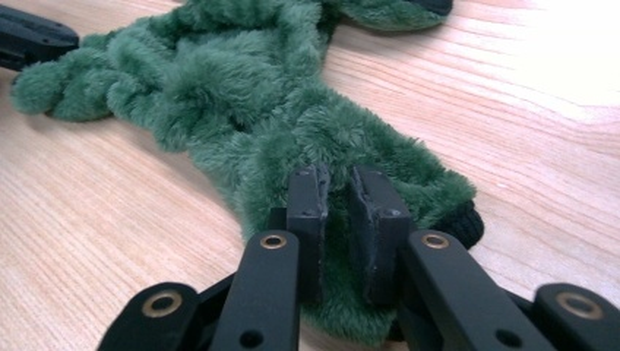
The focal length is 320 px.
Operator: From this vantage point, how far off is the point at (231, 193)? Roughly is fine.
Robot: About 11 cm from the camera.
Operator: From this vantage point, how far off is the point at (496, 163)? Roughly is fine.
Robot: About 11 cm from the camera.
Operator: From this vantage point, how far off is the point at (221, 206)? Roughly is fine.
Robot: About 12 cm from the camera.
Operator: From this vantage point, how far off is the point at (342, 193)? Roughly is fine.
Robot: About 10 cm from the camera.
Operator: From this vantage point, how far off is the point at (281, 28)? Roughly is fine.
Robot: About 15 cm from the camera.
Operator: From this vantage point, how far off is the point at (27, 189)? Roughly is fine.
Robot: About 15 cm from the camera.
